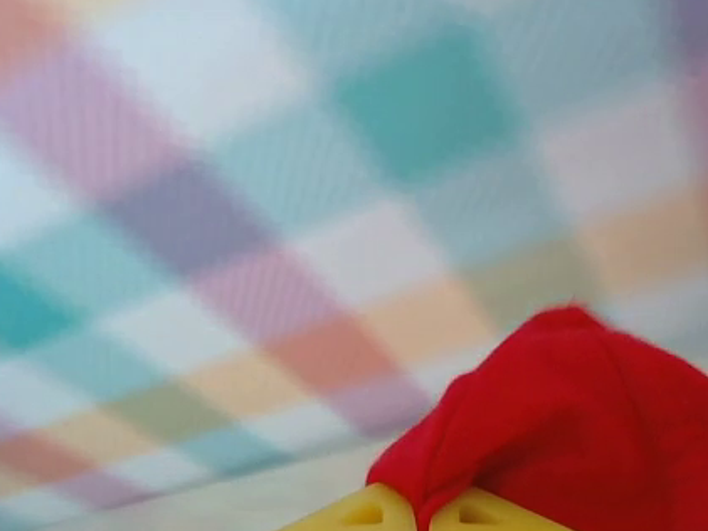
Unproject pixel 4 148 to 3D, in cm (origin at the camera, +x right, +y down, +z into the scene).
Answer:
(-20.0, -6.7, 39.6)

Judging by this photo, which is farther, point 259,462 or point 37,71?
point 259,462

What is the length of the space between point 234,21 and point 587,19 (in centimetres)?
17.8

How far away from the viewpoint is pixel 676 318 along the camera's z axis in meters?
0.505

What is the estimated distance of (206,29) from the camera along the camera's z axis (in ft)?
1.110

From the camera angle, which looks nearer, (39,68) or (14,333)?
(39,68)

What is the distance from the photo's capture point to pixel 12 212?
1.423 feet

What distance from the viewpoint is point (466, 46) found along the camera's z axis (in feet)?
1.117

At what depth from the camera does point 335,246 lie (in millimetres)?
453

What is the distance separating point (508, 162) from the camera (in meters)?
0.396

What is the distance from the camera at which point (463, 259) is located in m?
0.460

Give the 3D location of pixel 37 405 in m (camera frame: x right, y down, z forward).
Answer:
(-0.278, 0.125, 0.606)

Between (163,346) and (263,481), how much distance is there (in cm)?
21.1

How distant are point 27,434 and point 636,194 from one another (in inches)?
22.79

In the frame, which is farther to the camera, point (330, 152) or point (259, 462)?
point (259, 462)

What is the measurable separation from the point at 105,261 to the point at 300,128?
0.588 feet

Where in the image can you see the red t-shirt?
[688, 488]

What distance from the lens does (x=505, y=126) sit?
377 mm
